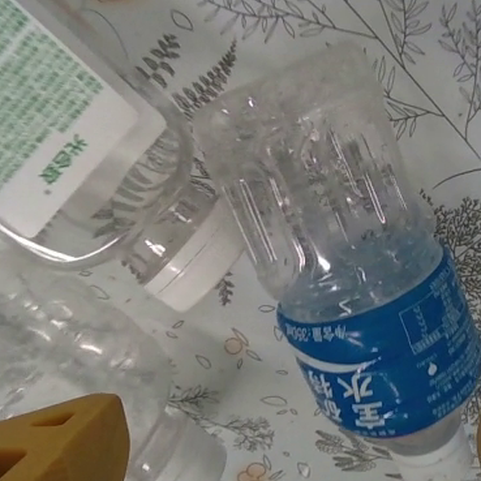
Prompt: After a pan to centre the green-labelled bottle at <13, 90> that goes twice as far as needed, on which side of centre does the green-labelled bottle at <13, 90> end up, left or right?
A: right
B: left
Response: A

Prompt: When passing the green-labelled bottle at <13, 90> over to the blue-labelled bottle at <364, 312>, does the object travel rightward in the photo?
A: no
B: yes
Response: B

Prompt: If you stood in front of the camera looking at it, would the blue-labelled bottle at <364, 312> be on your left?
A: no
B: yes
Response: B

